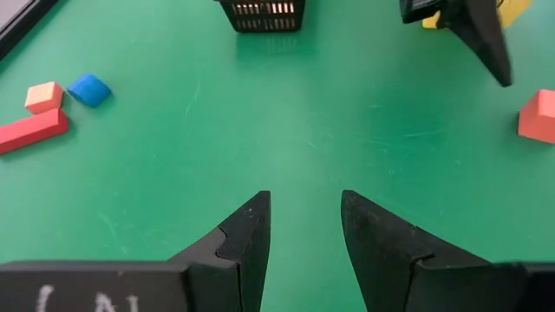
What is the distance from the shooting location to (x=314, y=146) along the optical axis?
0.871 ft

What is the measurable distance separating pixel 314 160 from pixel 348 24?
0.206 meters

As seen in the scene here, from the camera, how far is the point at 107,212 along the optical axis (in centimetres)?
24.9

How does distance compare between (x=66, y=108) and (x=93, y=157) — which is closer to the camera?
(x=93, y=157)

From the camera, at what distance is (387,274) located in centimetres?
7.0

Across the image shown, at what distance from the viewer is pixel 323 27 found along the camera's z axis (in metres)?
0.357

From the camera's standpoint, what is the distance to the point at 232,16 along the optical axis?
1.116 ft

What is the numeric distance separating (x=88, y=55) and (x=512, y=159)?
493mm

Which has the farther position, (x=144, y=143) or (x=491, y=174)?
(x=144, y=143)

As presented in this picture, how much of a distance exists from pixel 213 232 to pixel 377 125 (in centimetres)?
23.5

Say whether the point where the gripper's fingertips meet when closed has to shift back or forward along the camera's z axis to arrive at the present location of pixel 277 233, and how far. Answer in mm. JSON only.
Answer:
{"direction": "forward", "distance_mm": 116}

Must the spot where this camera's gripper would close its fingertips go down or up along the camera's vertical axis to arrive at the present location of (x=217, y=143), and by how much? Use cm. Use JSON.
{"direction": "up", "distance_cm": 3.4}

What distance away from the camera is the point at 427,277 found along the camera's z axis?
2.16 inches

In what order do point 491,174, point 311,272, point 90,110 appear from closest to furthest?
point 311,272, point 491,174, point 90,110

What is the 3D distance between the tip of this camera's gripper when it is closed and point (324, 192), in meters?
0.134

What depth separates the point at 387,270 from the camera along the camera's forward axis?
0.231ft

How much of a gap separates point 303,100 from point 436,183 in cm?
14.8

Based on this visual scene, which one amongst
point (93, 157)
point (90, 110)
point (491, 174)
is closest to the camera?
point (491, 174)

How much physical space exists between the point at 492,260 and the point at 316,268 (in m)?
0.126

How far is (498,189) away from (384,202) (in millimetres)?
93

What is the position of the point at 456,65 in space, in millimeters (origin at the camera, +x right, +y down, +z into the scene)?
(192, -101, 302)

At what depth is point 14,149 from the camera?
29.7 cm

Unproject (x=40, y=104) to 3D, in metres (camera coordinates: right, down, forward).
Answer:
(-0.267, -0.061, 0.310)

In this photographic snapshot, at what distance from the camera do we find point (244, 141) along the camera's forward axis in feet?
0.904

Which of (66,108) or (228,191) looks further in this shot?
(66,108)

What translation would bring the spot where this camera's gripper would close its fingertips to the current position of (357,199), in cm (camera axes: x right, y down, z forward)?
(1.7, -0.5, -1.3)

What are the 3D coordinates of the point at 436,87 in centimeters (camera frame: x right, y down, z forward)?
(16.2, -7.3, 28.8)
